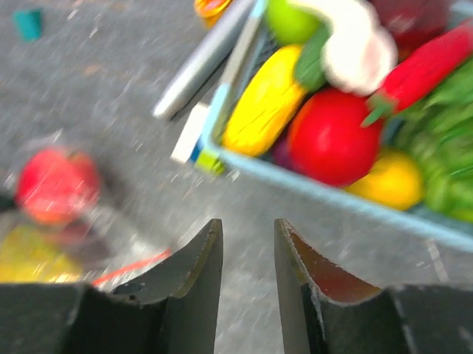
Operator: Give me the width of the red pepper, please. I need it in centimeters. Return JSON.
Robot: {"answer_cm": 2.8}
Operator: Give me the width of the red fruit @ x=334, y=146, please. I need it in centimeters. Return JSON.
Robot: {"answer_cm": 7.0}
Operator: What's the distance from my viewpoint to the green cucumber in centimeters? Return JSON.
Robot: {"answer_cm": 24.9}
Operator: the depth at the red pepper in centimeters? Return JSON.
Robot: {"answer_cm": 23.1}
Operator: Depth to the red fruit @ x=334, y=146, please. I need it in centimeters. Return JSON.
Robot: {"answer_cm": 24.3}
